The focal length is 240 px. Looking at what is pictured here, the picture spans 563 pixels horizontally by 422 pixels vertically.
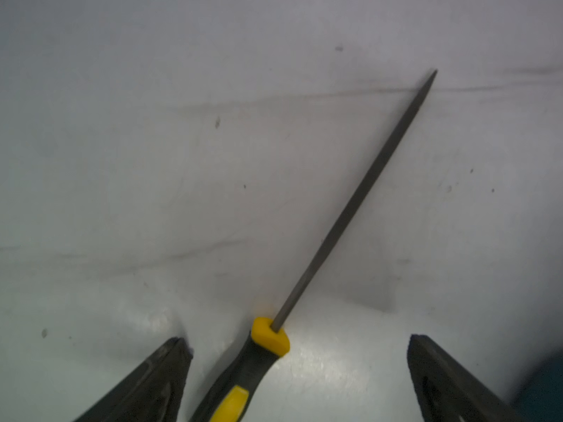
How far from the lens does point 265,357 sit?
0.321ft

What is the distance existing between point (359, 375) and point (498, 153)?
110 mm

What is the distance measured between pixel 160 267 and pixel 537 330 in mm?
178

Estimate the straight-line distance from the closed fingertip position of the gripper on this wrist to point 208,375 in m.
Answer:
0.037

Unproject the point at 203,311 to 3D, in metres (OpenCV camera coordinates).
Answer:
(-0.031, 0.038, 0.096)

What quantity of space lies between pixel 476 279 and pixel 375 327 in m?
0.051

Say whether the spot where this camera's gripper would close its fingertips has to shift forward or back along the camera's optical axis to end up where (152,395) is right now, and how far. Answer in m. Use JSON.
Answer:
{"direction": "back", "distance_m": 0.018}

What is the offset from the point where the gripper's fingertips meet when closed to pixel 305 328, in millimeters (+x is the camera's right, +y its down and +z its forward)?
(7, -3, 7)

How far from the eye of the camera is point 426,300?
0.105 metres

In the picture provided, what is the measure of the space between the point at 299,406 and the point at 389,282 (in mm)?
67

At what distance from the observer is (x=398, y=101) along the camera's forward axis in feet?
0.297

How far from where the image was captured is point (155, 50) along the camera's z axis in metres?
0.081

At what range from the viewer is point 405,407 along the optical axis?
11.3 centimetres

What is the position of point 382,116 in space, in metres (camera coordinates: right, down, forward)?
(0.039, -0.034, 0.091)

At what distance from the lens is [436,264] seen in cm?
10.3

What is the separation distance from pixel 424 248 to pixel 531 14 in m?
0.096

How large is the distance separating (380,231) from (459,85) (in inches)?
2.46

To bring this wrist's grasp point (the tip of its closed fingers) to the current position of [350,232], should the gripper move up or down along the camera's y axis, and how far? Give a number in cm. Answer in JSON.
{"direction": "up", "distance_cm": 4.2}

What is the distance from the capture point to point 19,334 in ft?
0.297

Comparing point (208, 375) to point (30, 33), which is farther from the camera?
point (208, 375)

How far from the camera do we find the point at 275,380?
10.4 centimetres

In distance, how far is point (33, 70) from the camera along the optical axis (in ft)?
0.257

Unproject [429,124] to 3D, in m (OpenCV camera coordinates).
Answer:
(0.059, -0.033, 0.093)
